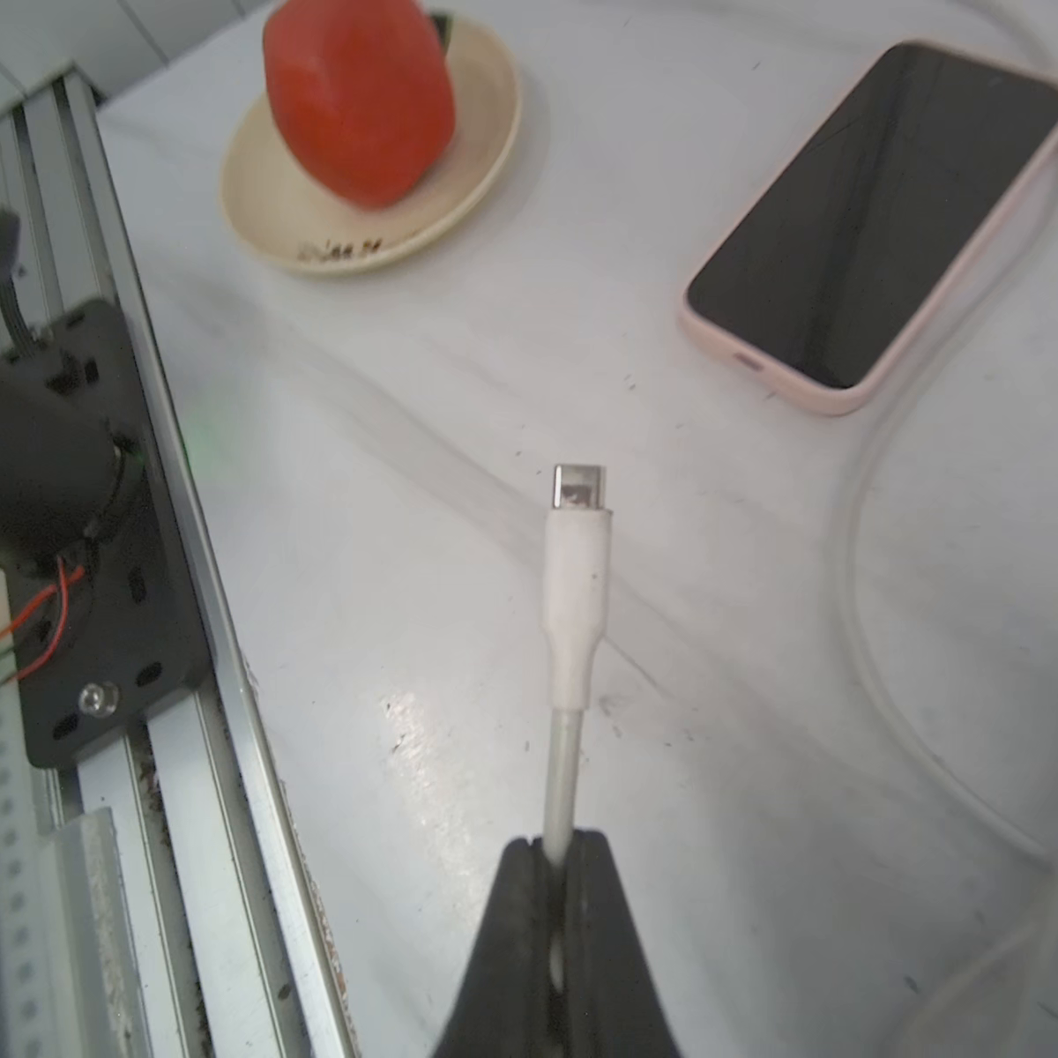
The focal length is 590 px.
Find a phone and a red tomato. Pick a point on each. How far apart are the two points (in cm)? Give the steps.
Phone: at (810, 299), depth ≈ 20.8 cm
Red tomato: at (358, 75), depth ≈ 23.0 cm
Gap in the image plane ≈ 18.9 cm
Depth gap = 23.0 - 20.8 = 2.2 cm
Straight-line distance = √(gap in the image plane² + depth gap²) = √(18.9² + 2.2²) = 19.0 cm
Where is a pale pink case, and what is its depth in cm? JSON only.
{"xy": [810, 394], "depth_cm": 20.0}
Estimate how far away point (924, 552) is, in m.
0.18
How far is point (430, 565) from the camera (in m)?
0.21
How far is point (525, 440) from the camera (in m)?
0.22
